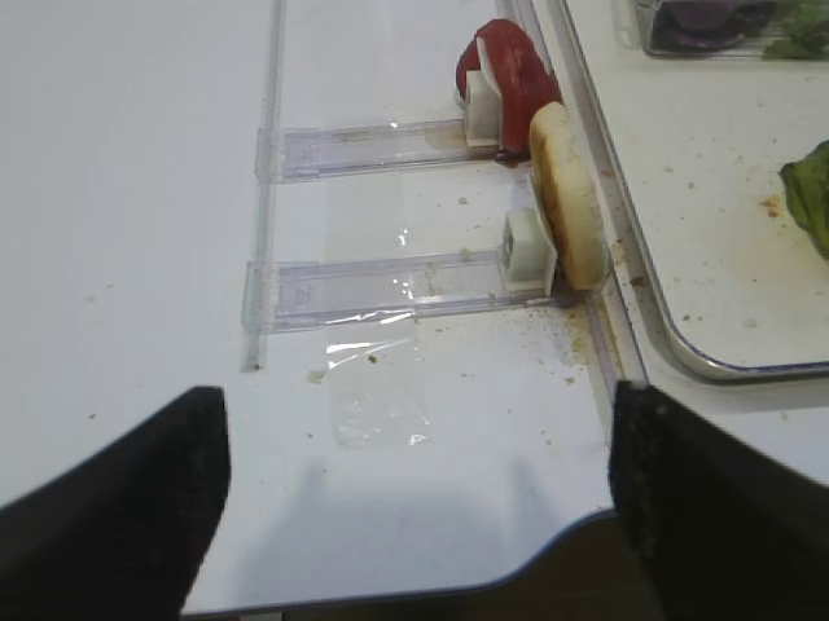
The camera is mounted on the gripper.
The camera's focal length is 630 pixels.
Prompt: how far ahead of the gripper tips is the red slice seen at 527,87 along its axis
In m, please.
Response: roughly 0.243 meters

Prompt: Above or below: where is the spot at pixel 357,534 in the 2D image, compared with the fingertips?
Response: below

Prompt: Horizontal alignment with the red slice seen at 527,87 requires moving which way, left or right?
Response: right

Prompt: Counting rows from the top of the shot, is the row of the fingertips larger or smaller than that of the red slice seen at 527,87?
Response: larger

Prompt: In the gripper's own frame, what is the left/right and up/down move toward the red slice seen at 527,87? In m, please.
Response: right by 0.060 meters, up by 0.043 meters

